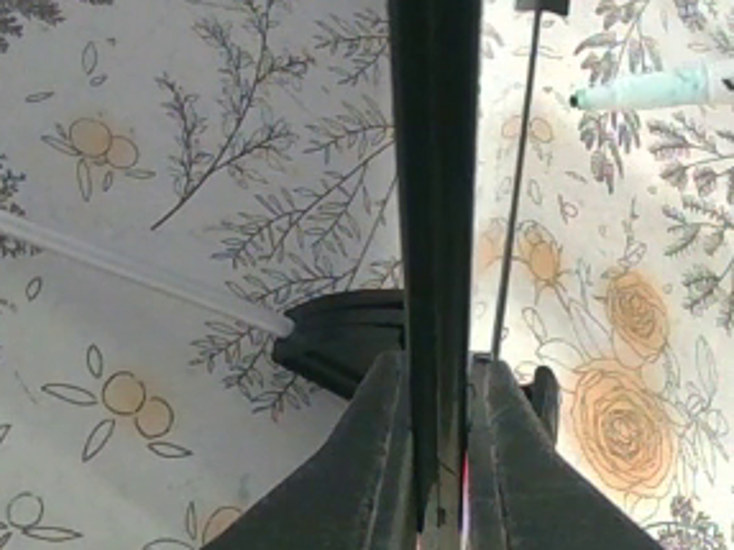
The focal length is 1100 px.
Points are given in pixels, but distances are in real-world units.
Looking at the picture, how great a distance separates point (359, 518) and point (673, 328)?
26.9cm

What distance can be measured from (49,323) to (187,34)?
9.0 centimetres

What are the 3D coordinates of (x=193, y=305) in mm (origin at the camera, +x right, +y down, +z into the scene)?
(-38, 7, 252)

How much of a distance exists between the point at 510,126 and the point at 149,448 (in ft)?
0.524

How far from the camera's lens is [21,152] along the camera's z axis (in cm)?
24.5

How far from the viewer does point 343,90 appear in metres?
0.305

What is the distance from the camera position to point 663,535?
0.301 m

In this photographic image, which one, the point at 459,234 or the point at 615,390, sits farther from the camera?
the point at 615,390

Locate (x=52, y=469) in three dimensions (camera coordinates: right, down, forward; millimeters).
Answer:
(-60, 37, 220)

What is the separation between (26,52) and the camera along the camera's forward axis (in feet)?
0.838

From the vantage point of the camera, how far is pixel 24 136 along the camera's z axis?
247 mm

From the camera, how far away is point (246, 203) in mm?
272

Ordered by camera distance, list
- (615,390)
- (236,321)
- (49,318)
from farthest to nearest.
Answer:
(615,390)
(236,321)
(49,318)

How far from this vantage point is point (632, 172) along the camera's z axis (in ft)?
1.192

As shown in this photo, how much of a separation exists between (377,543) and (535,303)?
23.1cm

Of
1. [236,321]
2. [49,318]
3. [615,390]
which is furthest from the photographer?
[615,390]

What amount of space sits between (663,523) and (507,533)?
0.765 ft

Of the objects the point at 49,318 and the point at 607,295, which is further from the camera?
the point at 607,295

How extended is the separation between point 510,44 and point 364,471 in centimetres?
27.2

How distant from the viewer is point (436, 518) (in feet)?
0.400

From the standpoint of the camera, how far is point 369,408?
0.398ft

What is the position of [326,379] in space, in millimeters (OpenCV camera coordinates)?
(-9, 23, 249)
